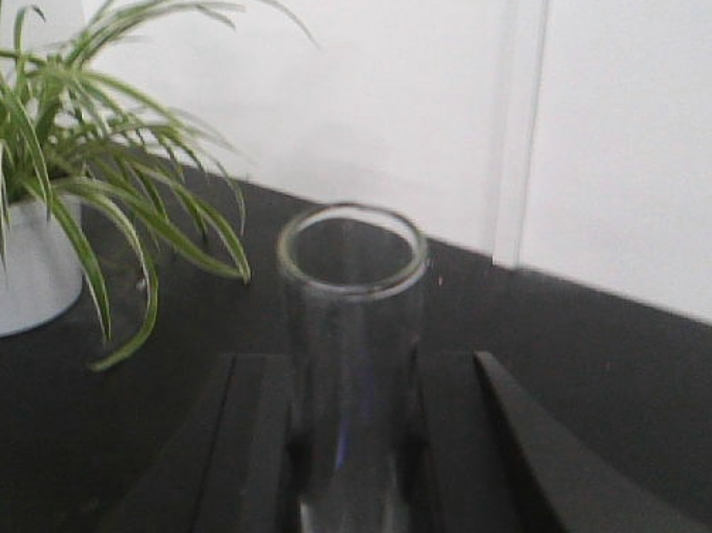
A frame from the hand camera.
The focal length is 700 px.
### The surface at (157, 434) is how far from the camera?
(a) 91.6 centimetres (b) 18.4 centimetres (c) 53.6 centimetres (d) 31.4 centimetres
c

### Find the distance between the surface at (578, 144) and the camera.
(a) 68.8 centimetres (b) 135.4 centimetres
a

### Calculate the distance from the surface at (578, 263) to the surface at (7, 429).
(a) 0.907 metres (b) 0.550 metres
b

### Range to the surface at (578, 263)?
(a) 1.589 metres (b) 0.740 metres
b

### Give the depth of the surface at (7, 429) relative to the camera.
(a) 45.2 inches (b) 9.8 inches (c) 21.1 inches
c

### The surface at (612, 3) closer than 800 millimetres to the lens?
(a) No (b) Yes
b

